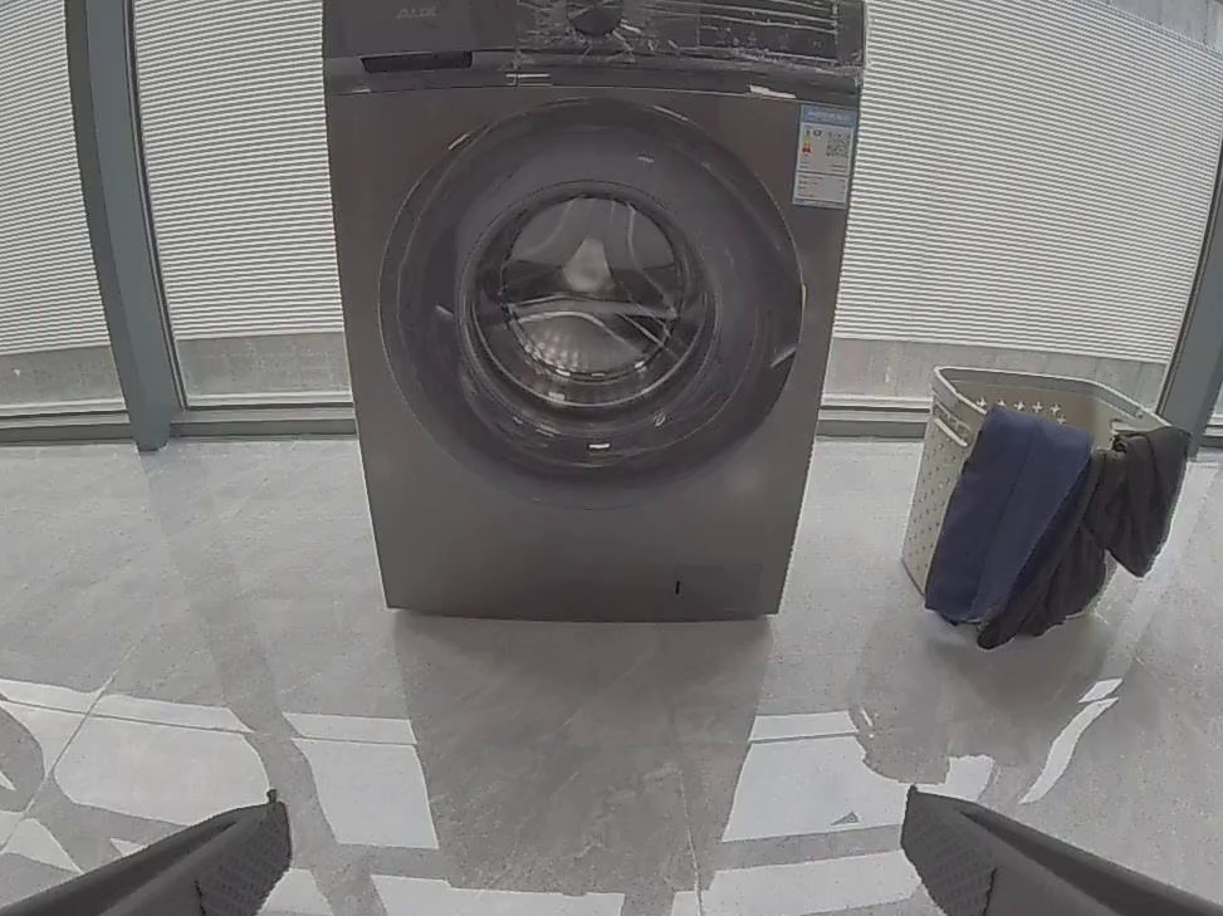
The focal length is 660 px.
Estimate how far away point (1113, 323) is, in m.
1.562
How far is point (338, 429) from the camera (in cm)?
157.0
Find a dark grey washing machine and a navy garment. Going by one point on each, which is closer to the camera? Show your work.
Dark grey washing machine: at (587, 184), depth ~ 68.0 cm
Navy garment: at (1023, 479), depth ~ 76.7 cm
Compare the depths: 68.0 < 76.7
Closer to the camera: dark grey washing machine
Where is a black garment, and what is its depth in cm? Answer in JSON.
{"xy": [1124, 505], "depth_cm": 80.2}
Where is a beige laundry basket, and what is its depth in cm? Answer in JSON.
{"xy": [1081, 405], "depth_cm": 100.1}
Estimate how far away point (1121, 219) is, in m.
1.415
